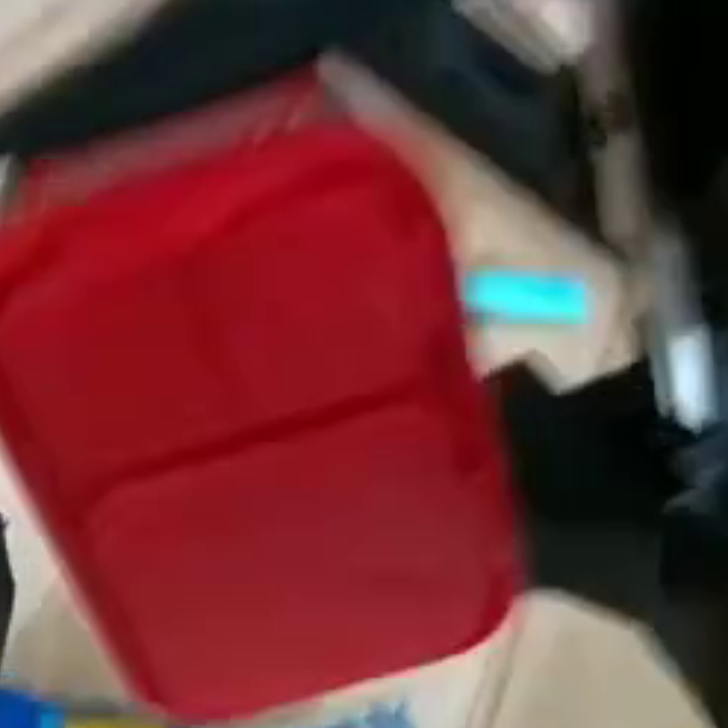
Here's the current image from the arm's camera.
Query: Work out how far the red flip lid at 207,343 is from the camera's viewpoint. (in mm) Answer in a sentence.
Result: Looking through the camera, the red flip lid at 207,343 is about 91 millimetres away.
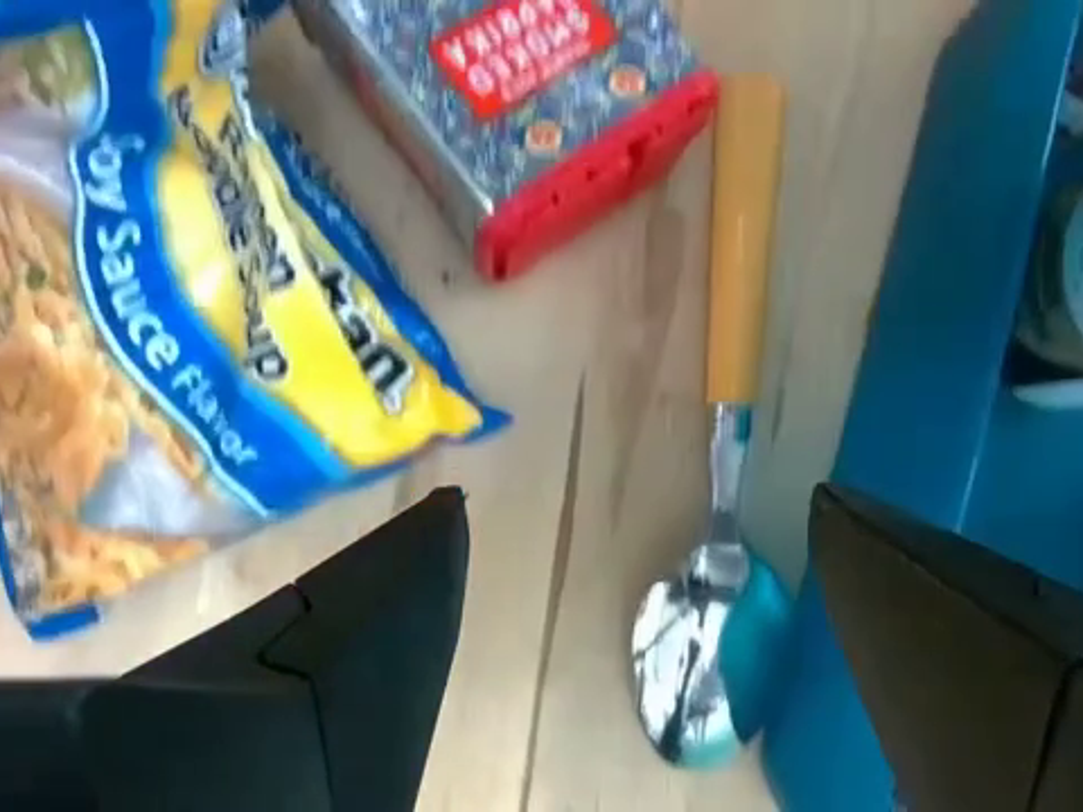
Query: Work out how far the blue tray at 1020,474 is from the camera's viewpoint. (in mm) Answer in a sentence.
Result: Looking through the camera, the blue tray at 1020,474 is about 215 millimetres away.
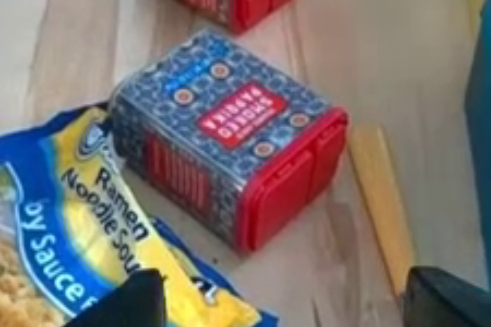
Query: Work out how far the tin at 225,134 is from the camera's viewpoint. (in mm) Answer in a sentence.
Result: Looking through the camera, the tin at 225,134 is about 289 millimetres away.
